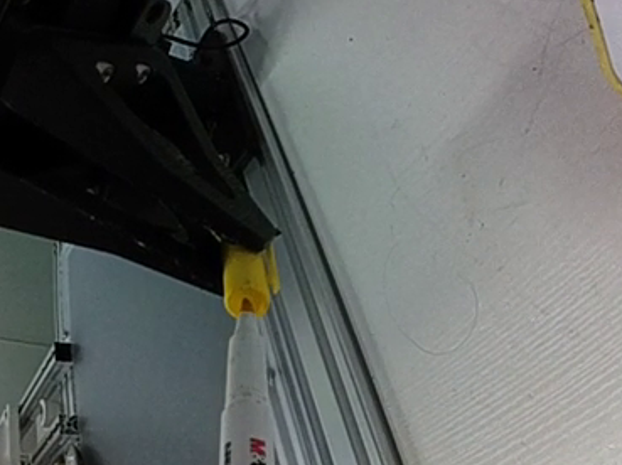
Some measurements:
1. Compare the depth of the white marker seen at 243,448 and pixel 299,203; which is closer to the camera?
white marker seen at 243,448
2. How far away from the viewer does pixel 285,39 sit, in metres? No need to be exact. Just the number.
0.51
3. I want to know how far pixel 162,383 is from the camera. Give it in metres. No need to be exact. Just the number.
0.55
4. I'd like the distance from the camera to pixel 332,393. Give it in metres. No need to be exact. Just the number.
0.36
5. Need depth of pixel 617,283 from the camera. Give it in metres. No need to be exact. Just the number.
0.24
